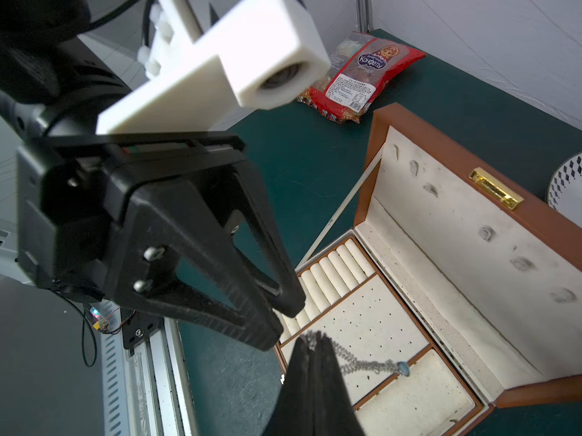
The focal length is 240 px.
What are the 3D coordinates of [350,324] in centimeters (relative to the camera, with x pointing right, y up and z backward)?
(7.4, -12.1, -29.8)

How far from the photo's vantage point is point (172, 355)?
1.352 ft

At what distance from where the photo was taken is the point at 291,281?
0.130m

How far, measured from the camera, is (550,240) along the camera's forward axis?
0.446ft

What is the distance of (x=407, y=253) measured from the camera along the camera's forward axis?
0.295 m

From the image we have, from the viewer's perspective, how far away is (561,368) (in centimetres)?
18.8

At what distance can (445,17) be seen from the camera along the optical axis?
1.602ft

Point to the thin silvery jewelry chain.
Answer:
(354, 362)

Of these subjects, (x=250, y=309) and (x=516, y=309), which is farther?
(x=516, y=309)

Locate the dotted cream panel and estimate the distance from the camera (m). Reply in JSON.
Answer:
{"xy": [367, 321], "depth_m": 0.294}

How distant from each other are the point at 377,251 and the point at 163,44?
302mm

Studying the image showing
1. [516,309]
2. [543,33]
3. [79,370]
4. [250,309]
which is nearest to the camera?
[250,309]

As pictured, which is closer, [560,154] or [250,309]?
[250,309]

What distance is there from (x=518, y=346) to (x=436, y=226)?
0.412ft

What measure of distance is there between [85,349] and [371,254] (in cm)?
52.1

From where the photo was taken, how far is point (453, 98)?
19.14 inches

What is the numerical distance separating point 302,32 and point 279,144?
0.515 meters

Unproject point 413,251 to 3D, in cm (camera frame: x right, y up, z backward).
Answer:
(14.8, -3.7, -28.5)

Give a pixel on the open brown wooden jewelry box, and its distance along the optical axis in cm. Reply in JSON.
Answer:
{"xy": [575, 241], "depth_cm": 13.3}

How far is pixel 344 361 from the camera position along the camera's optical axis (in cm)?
28.1
